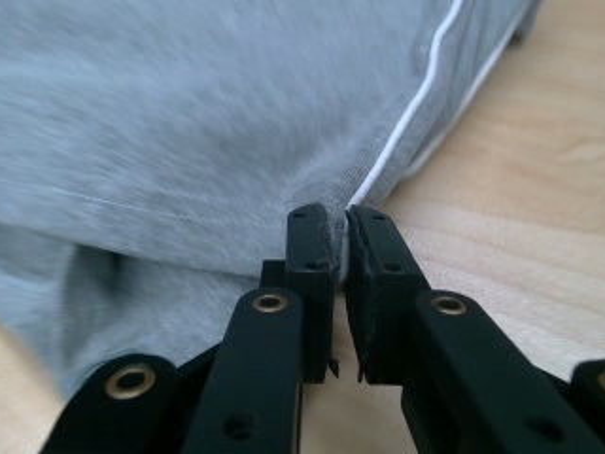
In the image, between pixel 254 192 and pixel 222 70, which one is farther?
pixel 222 70

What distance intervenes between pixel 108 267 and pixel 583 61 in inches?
7.59

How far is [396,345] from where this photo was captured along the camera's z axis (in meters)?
0.078

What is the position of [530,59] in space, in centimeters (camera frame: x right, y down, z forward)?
(9.4, -6.9, 16.9)

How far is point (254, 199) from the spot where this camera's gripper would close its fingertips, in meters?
0.027

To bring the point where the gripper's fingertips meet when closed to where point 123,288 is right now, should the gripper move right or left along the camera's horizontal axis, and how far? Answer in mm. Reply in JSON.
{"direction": "left", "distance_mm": 57}

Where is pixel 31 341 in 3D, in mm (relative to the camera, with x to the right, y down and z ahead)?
(-72, 30, 108)

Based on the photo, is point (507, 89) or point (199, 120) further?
point (507, 89)

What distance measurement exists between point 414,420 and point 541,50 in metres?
0.167

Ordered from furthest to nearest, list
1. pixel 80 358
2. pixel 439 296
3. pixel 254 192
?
pixel 254 192
pixel 80 358
pixel 439 296

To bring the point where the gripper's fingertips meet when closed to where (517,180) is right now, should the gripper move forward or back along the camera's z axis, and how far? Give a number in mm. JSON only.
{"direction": "forward", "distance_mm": 29}

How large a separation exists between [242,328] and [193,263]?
0.155 feet

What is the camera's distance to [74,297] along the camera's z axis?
106 millimetres

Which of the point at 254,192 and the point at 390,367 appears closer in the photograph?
the point at 390,367

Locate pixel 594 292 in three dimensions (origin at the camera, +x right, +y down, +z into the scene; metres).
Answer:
(0.087, 0.019, 0.121)

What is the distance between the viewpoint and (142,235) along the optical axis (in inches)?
4.35

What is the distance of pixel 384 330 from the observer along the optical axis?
78 mm

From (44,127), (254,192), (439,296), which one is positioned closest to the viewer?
(439,296)

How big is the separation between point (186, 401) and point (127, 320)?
5.0 centimetres

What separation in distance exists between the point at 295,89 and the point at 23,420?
0.420 feet

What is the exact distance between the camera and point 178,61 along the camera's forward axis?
6.09 inches

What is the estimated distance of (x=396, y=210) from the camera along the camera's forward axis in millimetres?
139

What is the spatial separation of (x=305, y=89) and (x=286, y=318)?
9.2cm

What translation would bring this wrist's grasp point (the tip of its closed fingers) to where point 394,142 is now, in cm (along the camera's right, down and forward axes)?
(1.8, -3.1, 0.6)

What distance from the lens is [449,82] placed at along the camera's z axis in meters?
0.134

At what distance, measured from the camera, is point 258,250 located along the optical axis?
0.348ft

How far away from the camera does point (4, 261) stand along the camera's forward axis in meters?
0.119
